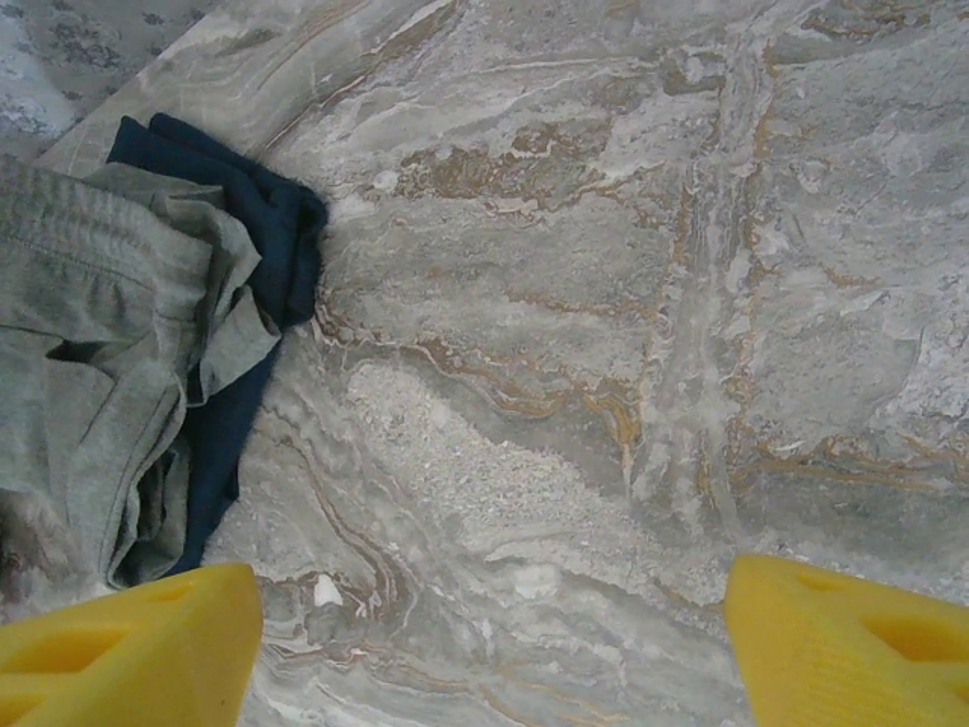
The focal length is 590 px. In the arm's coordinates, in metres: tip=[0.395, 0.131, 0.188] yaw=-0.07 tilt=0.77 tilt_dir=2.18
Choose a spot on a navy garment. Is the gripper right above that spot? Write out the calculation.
Navy garment: at (250, 212)
Going straight down, the gripper lands at: (708, 496)
Offset right in the picture ≈ -0.234 m
Offset up in the picture ≈ 0.156 m
Picture right, in the arm's axes = (cos(yaw), sin(yaw)) = (cos(-0.07), sin(-0.07)) = (0.998, -0.070)
Picture up, in the arm's axes = (-sin(yaw), cos(yaw)) = (0.070, 0.998)
Move = offset right · picture right + offset up · picture up = -0.234 · (0.998, -0.070) + 0.156 · (0.070, 0.998) = (-0.223, 0.172) m
Target = tip + move = (0.395, 0.131) + (-0.223, 0.172) = (0.172, 0.303) m
Length of the move = √((-0.223)² + 0.172²) = 0.282 m
Lined up (within 0.02 m)? 0.282 ≥ 0.02, so no
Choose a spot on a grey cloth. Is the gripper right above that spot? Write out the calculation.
Grey cloth: at (91, 349)
Going straight down, the gripper lands at: (708, 496)
Offset right in the picture ≈ -0.350 m
Offset up in the picture ≈ 0.085 m
Picture right, in the arm's axes = (cos(yaw), sin(yaw)) = (cos(-0.07), sin(-0.07)) = (0.998, -0.070)
Picture up, in the arm's axes = (-sin(yaw), cos(yaw)) = (0.070, 0.998)
Move = offset right · picture right + offset up · picture up = -0.350 · (0.998, -0.070) + 0.085 · (0.070, 0.998) = (-0.343, 0.109) m
Target = tip + move = (0.395, 0.131) + (-0.343, 0.109) = (0.052, 0.240) m
Length of the move = √((-0.343)² + 0.109²) = 0.360 m
Lined up (within 0.02 m)? 0.360 ≥ 0.02, so no
